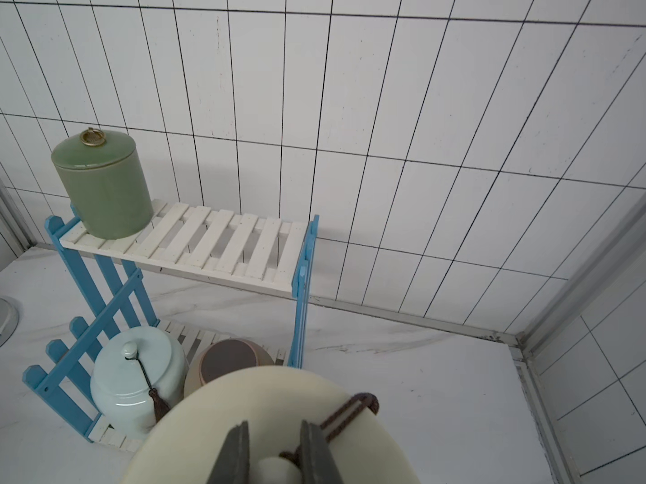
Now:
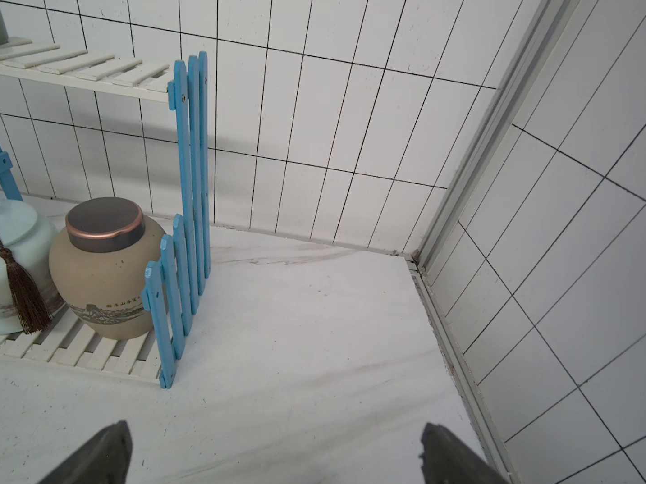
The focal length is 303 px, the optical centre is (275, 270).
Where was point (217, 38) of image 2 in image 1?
[316, 149]
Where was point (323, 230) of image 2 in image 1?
[412, 306]
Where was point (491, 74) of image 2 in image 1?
[641, 175]
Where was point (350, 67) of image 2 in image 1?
[458, 170]
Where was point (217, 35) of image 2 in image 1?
[317, 147]
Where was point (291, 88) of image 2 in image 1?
[389, 188]
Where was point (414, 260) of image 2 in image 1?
[519, 345]
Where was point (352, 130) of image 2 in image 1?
[455, 225]
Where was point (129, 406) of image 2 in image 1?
out of view
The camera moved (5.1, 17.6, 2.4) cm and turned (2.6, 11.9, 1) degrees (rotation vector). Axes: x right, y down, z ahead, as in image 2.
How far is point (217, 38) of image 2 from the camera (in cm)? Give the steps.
Match in image 1: (316, 149)
Lens distortion: small, but non-square pixels can throw off triangulation
Depth by eye ≈ 46.9 cm
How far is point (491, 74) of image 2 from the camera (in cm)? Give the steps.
Match in image 1: (641, 175)
Lens distortion: small, but non-square pixels can throw off triangulation
Depth by eye ≈ 46.1 cm
